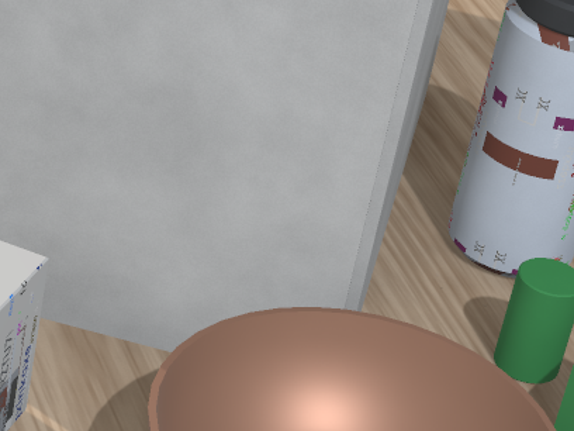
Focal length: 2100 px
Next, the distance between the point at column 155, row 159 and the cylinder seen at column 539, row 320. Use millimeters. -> 186mm
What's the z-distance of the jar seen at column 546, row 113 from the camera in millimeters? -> 949mm
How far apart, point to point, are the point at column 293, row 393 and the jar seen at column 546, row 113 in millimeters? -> 191mm
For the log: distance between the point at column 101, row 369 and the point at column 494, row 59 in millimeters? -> 236mm
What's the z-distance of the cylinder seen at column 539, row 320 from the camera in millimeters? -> 913mm
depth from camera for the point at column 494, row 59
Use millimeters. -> 966mm
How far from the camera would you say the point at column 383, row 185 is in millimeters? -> 846mm
